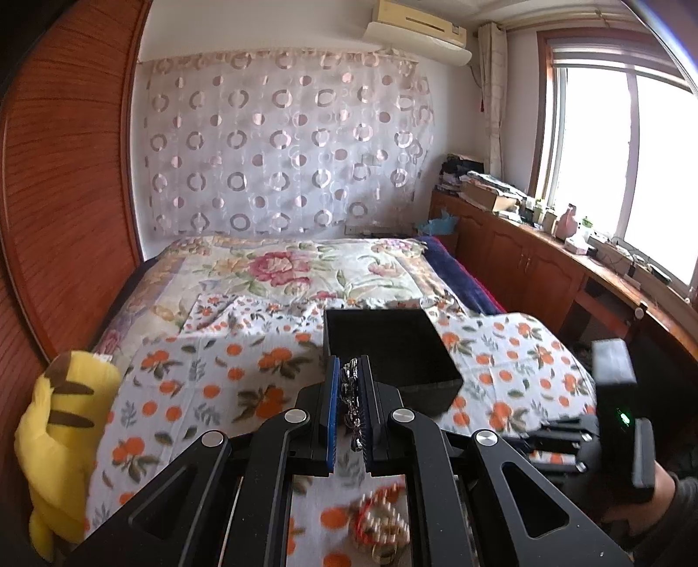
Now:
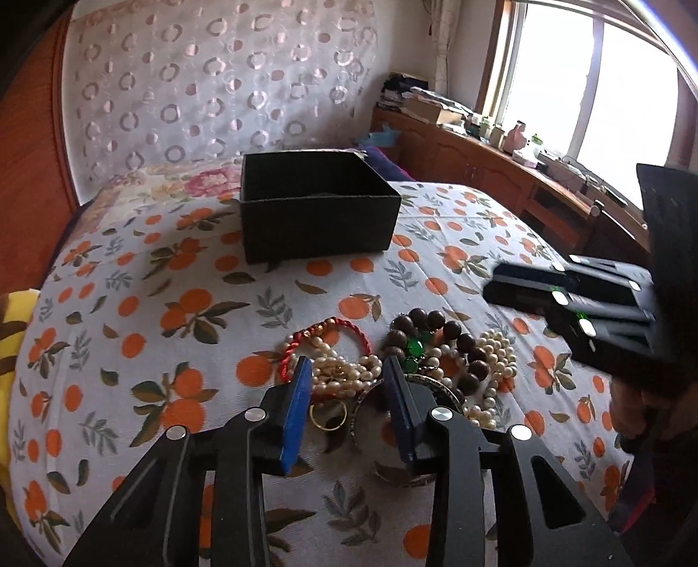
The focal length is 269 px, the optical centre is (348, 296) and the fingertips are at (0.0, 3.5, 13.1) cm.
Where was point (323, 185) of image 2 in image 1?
[396, 339]
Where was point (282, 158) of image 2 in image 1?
[360, 315]
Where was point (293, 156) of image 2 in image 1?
[371, 314]
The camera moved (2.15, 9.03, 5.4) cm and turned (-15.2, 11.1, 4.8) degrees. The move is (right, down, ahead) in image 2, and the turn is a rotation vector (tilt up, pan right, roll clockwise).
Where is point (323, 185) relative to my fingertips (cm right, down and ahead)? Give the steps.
Match in image 1: (396, 339)
Lens distortion: too large to triangulate
Estimated depth ≈ 29.2 cm
Right of the camera ≈ -2.9 cm
Down from the camera ≈ -13.0 cm
Offset = (right, down, depth) − fingertips = (-2.9, -13.0, 29.2) − (0.0, 3.5, 13.1) = (-2.9, -16.5, 16.1) cm
Would closing now pinch that exact spot? no
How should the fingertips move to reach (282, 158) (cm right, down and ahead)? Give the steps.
Match in image 1: (360, 315)
Lens distortion: too large to triangulate
Estimated depth ≈ 26.0 cm
Right of the camera ≈ -7.3 cm
Down from the camera ≈ -15.2 cm
Offset = (right, down, depth) − fingertips = (-7.3, -15.2, 26.0) − (0.0, 3.5, 13.1) = (-7.3, -18.7, 12.9) cm
Would closing now pinch that exact spot? no
